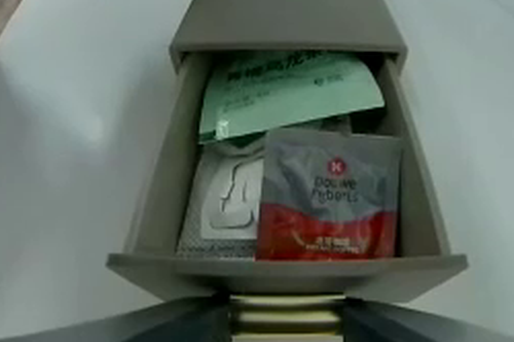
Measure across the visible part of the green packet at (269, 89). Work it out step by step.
Physical size ~ 8.5 cm
Opposite edges: (203, 101), (370, 73)
Size in pixels = sqrt((370 - 203)**2 + (101 - 73)**2) = 169 px
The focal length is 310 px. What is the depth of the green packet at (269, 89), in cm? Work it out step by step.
Distance = focal length * physical size / size in pixels = 310 * 8.5 / 169 = 15.6 cm
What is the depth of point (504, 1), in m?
0.325
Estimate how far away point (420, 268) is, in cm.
10.0
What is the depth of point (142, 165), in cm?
18.6
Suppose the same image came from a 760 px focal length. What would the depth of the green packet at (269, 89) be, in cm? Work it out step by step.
Distance = focal length * physical size / size in pixels = 760 * 8.5 / 169 = 38.2 cm
